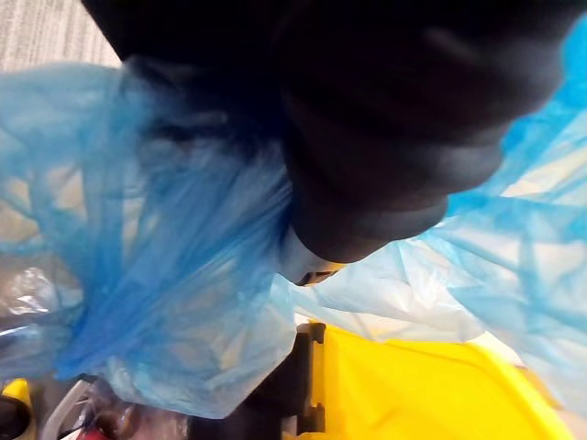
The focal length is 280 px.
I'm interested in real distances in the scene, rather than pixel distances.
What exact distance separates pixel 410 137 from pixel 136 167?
0.105 metres

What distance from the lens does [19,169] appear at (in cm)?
11.7

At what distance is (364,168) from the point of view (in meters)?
0.061

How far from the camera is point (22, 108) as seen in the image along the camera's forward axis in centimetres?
11.5

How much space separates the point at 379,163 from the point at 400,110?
0.011 metres

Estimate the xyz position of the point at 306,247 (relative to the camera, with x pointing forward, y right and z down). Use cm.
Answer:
(8.0, 0.1, 0.5)

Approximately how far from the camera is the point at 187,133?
0.107m

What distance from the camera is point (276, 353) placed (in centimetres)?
15.7

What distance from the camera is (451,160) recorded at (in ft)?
0.188

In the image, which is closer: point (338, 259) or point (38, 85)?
point (338, 259)

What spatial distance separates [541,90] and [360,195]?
3.7 cm

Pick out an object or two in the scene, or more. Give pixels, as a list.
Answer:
- crumpled blue plastic bag (173, 285)

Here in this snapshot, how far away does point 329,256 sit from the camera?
0.079 meters

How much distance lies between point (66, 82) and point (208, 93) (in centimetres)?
6.6

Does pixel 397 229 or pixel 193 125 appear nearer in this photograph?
pixel 397 229

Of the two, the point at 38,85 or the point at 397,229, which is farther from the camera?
the point at 38,85

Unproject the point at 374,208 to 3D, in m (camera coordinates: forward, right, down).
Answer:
(0.070, 0.019, -0.005)

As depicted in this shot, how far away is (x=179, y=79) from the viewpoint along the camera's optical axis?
104mm
